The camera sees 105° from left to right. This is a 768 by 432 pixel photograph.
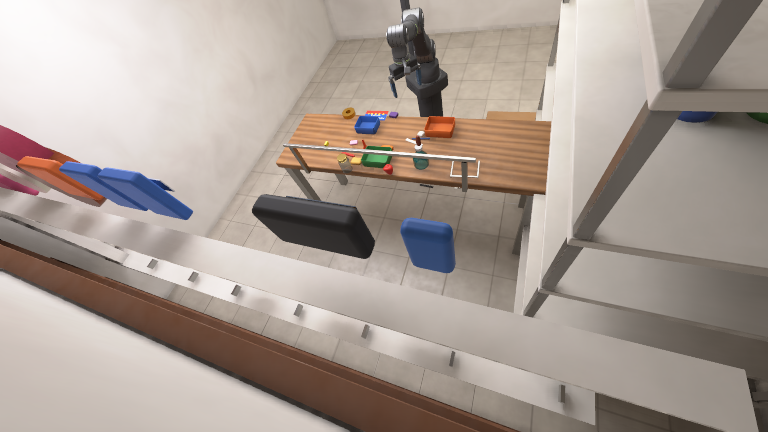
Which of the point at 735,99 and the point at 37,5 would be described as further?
the point at 37,5

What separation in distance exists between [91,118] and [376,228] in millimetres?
2039

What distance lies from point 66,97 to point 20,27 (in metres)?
0.361

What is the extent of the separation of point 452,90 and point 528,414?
9.296 ft

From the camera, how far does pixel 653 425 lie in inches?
57.59

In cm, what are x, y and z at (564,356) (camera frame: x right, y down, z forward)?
(30.5, 23.7, 50.4)

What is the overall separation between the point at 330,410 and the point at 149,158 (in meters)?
2.701

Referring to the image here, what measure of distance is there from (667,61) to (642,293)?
2.332ft

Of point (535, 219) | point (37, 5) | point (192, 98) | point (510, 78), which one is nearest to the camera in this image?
point (535, 219)

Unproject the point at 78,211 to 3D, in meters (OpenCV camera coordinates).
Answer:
(-1.081, -0.016, 1.056)

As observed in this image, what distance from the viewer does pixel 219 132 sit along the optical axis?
2792 mm

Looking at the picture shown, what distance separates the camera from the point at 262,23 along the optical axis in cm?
305.8

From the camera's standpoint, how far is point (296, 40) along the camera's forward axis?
3.545 m

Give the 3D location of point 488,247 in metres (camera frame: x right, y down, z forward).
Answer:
(0.748, 0.226, 2.137)

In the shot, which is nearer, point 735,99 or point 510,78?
point 735,99

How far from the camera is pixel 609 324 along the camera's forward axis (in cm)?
109.3

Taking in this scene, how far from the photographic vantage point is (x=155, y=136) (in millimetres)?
2295

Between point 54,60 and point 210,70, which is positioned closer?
point 54,60

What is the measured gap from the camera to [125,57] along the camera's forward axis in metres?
2.049

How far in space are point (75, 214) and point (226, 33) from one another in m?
2.366

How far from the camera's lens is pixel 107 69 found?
1.970m

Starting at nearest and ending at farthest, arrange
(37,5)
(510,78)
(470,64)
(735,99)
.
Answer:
(735,99), (37,5), (510,78), (470,64)

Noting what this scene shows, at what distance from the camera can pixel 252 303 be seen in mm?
1431
